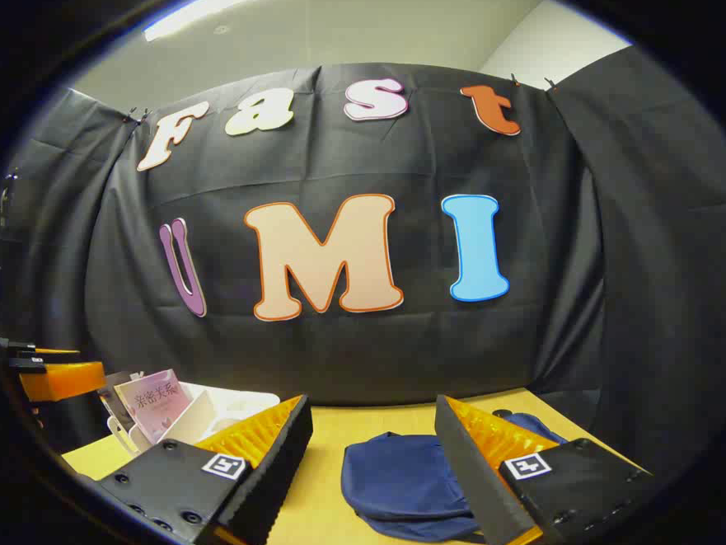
In this image, the depth of the bookshelf at pixel (221, 407) is roughly 38.1cm.
The point at (571, 368) sits 59.8cm from the camera.
The estimated depth of the point at (526, 396) from the camera is 57.3cm.
The point at (318, 237) lies at roughly 61.5cm from the camera.
The point at (336, 312) appears at a camera distance of 61.9cm.
